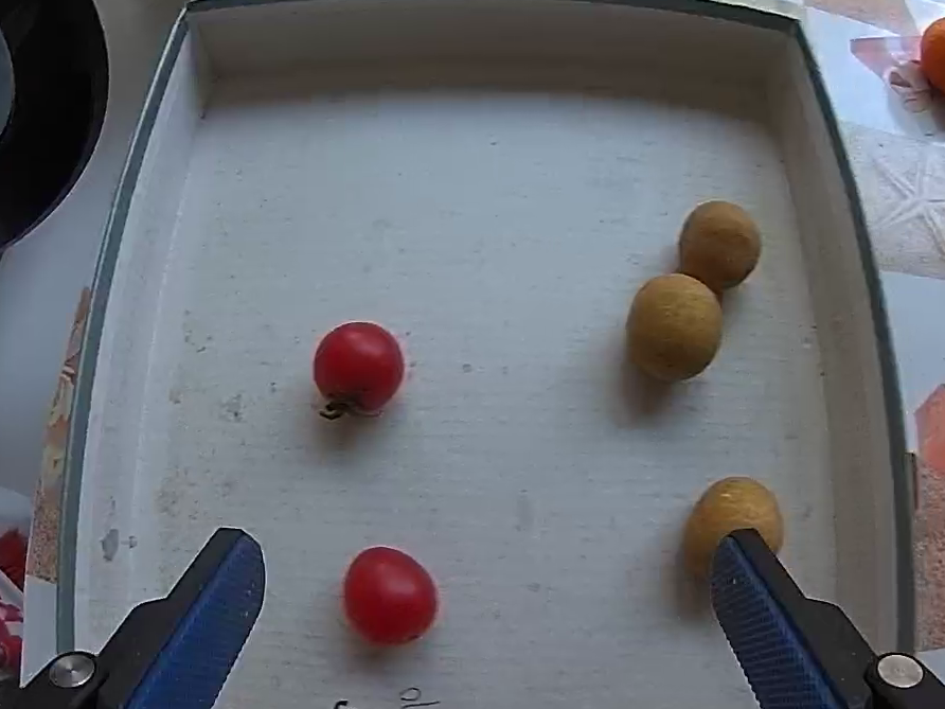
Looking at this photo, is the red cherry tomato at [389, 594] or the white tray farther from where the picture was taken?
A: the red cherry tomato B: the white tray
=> B
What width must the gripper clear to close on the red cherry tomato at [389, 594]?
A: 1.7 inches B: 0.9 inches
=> B
